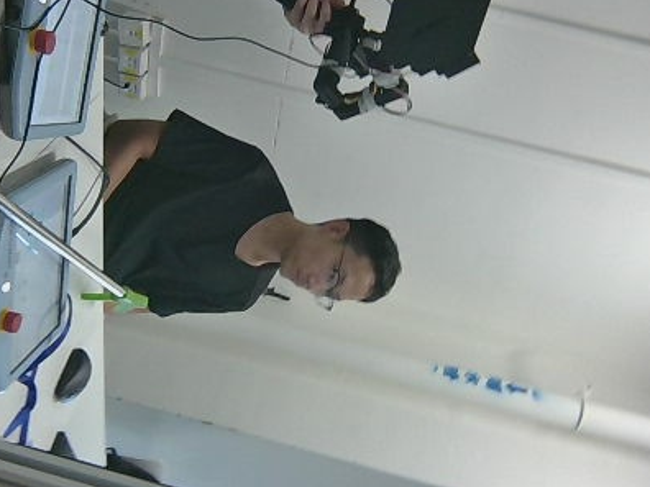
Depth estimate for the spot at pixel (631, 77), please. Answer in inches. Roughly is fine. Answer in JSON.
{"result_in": 97}

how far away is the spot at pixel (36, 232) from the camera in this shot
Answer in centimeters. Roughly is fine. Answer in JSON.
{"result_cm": 84}

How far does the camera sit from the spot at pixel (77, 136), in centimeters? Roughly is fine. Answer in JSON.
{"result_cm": 111}

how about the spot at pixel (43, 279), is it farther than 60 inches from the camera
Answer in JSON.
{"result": false}

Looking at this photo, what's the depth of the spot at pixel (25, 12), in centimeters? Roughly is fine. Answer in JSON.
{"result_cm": 87}

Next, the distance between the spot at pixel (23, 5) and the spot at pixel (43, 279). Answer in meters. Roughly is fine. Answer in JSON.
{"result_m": 0.35}

